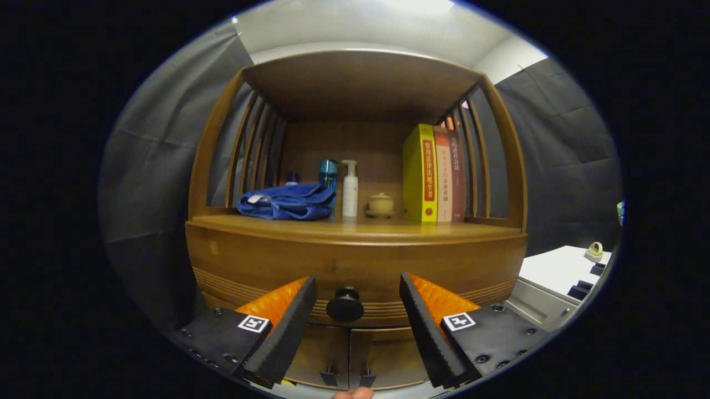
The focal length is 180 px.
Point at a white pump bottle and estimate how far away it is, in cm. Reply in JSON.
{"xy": [350, 189], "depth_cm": 53.3}
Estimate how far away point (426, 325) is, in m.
0.072
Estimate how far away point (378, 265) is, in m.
0.200
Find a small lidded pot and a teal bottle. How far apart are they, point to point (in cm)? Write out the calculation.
Small lidded pot: at (381, 204), depth ≈ 50.1 cm
Teal bottle: at (328, 173), depth ≈ 51.9 cm
Offset in the image plane ≈ 18.6 cm
Depth offset = 51.9 - 50.1 = 1.8 cm
Straight-line distance = √(offset in the image plane² + depth offset²) = √(18.6² + 1.8²) = 18.7 cm
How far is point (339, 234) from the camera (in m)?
0.208
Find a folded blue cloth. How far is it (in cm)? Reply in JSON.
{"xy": [287, 201], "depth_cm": 30.9}
